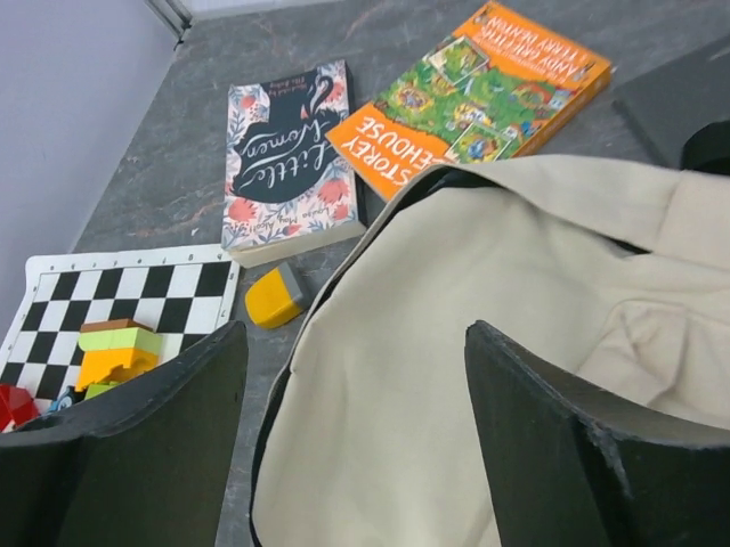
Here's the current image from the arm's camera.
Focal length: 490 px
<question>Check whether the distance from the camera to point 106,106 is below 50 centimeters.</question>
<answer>nope</answer>
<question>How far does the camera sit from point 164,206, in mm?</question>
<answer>558</answer>
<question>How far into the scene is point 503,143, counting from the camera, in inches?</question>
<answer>15.3</answer>
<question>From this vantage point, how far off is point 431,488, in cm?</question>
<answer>30.3</answer>
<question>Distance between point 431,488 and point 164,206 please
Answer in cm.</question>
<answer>42.5</answer>
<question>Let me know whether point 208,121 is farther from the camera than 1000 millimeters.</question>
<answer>nope</answer>
